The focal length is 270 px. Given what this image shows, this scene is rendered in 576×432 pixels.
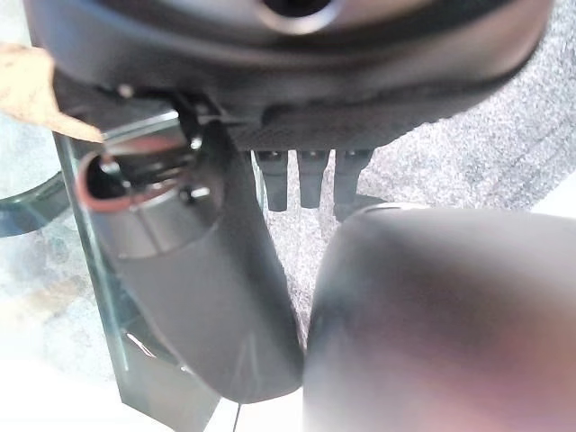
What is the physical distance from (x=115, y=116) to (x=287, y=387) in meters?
0.091

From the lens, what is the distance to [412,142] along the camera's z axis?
58.6 centimetres

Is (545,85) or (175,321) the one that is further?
(545,85)

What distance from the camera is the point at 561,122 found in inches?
20.18

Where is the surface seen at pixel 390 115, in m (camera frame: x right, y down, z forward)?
(0.019, -0.020, 0.050)

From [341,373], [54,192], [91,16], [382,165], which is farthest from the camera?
[382,165]

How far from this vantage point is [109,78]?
0.136 ft

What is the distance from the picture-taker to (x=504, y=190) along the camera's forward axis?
21.85 inches

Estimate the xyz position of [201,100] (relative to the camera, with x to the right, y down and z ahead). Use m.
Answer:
(-0.014, -0.021, 0.046)

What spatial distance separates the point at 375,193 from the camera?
0.623 meters

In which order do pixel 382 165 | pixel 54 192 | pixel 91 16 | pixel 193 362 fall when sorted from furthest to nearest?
pixel 382 165 → pixel 54 192 → pixel 193 362 → pixel 91 16

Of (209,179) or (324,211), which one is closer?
(209,179)

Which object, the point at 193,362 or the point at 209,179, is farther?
the point at 193,362

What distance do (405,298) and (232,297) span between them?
0.038 metres

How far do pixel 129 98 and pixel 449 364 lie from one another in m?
0.065

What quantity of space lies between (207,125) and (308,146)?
0.029m

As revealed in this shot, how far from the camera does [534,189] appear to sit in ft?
1.775

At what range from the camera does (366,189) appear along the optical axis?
62.7cm

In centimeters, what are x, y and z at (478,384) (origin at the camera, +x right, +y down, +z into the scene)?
(2.7, 2.3, 3.8)

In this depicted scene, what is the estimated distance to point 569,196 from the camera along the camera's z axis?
0.529 meters

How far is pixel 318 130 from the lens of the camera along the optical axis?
0.192ft

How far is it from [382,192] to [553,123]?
0.334m

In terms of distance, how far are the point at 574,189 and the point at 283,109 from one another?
739 mm
